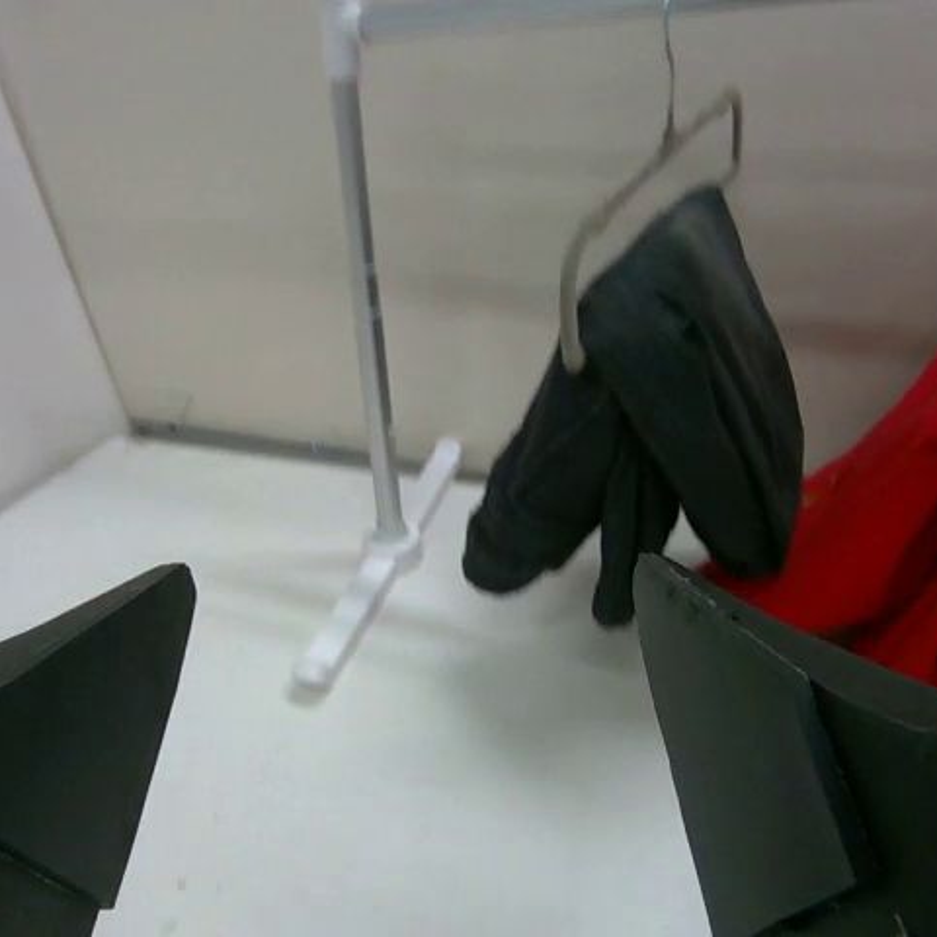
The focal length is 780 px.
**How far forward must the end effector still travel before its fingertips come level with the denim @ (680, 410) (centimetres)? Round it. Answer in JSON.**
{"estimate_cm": 22}

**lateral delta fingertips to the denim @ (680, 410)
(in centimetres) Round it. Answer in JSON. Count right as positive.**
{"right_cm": 14}

